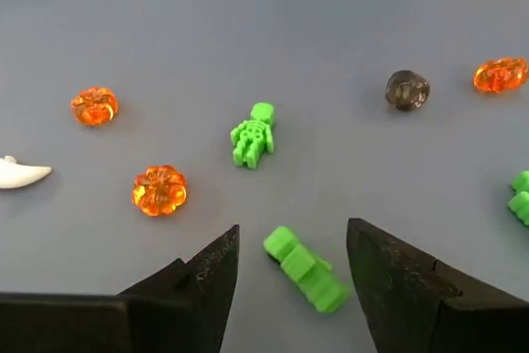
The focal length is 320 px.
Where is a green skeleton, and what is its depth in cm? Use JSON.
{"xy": [251, 135], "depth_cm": 14.8}
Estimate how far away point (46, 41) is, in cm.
22.9
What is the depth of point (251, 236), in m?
0.13
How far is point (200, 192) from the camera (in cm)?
14.4
